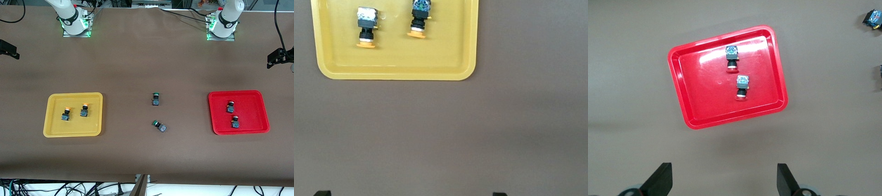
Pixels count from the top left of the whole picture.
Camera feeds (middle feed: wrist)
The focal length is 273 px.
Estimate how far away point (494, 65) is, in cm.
59.3
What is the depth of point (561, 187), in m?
0.669
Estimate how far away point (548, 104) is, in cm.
61.3
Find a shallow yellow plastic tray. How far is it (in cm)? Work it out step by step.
Position in the image: (397, 70)
Edge pixels: (311, 11), (477, 11)
Apparent size = 477 - 311 = 166 px
True size: about 33.4 cm
Depth = focal length * true size / apparent size = 273 * 33.4 / 166 = 54.9 cm
